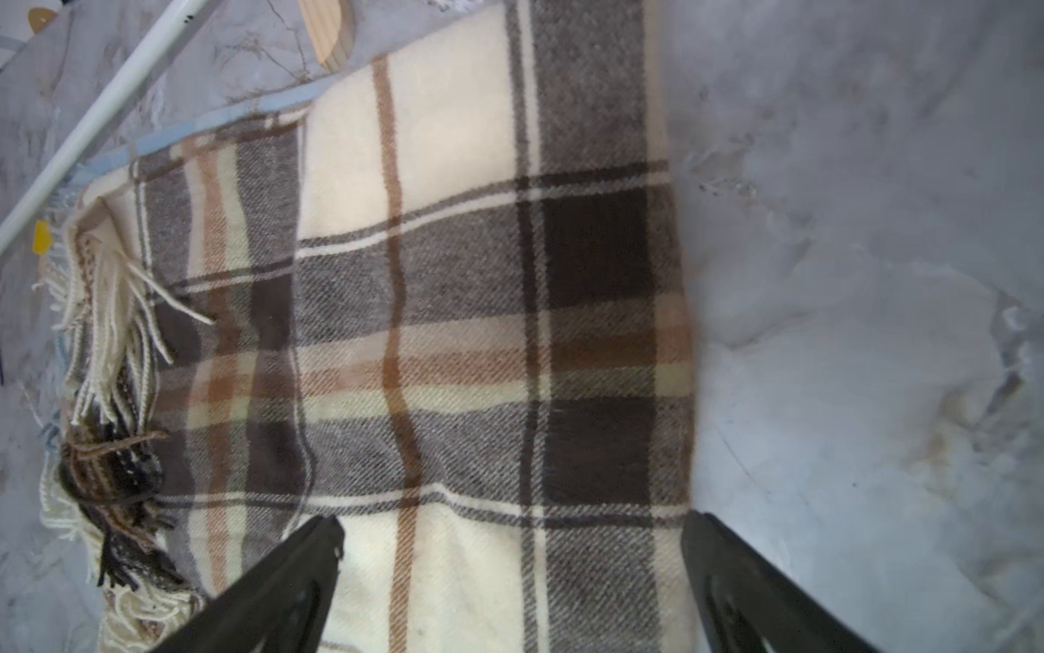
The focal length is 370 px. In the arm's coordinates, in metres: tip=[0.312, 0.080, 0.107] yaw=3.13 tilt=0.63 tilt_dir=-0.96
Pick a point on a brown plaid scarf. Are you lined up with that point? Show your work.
Brown plaid scarf: at (418, 239)
Where the gripper would land, going straight down: (577, 457)
Error right in the image ≈ -0.071 m
Error up in the image ≈ 0.090 m
Image right, in the arm's axes = (cos(yaw), sin(yaw)) = (cos(3.13), sin(3.13)) = (-1.000, 0.012)
Image up, in the arm's axes = (-sin(yaw), cos(yaw)) = (-0.012, -1.000)
Move = error right × image right + error up × image up = -0.071 × (-1.000, 0.012) + 0.090 × (-0.012, -1.000) = (0.070, -0.091) m
New position = tip + move = (0.312, 0.080) + (0.070, -0.091) = (0.382, -0.011) m
Length of the move = √(0.070² + (-0.091)²) = 0.115 m
Lined up (within 0.02 m)? 0.115 ≥ 0.02, so no
